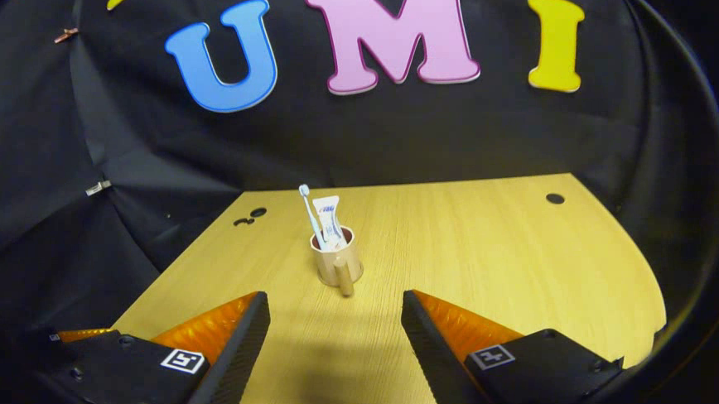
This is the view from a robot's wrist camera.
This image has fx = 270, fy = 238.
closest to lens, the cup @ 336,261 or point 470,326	Point 470,326
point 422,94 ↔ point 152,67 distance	75.8 centimeters
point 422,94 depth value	58.6 centimeters
